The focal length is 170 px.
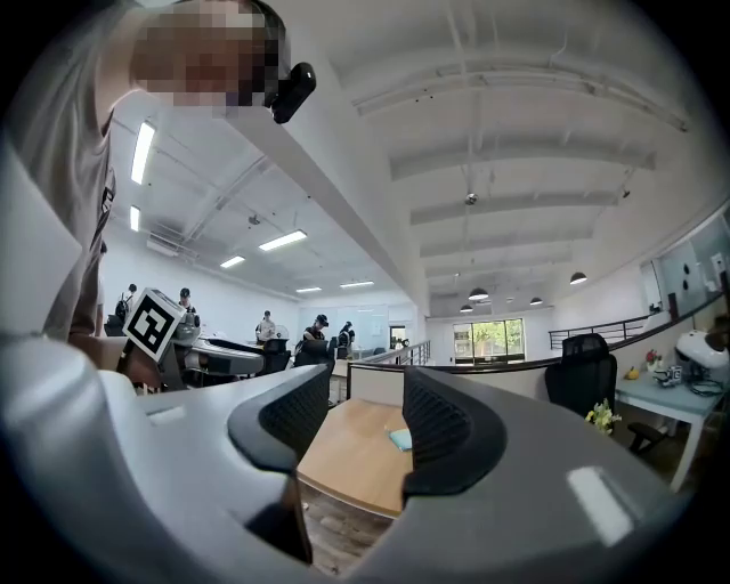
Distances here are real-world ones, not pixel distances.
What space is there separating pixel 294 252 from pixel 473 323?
273.73 inches

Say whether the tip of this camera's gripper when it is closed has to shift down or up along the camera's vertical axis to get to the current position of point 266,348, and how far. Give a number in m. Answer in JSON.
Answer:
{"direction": "down", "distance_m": 0.620}

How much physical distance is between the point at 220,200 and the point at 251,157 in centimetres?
134.7

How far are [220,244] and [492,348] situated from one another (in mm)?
10000

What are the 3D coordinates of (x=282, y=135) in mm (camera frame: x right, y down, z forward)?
(-432, -794, 689)

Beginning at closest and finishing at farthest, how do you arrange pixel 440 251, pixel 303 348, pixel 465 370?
pixel 465 370
pixel 303 348
pixel 440 251

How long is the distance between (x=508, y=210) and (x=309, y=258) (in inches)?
219.94

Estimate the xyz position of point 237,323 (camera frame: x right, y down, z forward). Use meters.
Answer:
(-4.397, 1.346, 5.151)

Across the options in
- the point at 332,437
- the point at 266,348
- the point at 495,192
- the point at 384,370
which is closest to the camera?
the point at 332,437

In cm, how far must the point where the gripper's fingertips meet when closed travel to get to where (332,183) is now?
119.7

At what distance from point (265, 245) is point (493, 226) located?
5.287 m

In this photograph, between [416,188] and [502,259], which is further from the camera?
[502,259]

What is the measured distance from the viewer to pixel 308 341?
1825 mm

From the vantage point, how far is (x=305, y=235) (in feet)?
9.363

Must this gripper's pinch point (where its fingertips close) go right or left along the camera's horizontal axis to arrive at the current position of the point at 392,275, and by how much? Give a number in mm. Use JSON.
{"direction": "right", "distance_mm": 461}

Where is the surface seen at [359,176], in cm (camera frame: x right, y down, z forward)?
(-3.8, -101.0, 144.6)

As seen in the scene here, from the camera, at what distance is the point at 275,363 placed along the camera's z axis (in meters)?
1.712

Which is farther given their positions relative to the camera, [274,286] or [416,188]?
[274,286]

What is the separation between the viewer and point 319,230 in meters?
4.162

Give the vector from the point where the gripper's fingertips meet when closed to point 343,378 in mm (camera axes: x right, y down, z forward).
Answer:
(-228, 1039, 1755)

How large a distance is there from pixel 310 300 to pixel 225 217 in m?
4.539

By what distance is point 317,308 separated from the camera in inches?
273.74

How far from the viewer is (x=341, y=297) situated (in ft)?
22.476

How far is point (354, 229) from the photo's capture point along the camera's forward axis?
1.545 meters

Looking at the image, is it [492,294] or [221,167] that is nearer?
[221,167]

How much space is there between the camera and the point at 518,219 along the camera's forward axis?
3195 mm

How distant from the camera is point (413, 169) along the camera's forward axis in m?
2.301
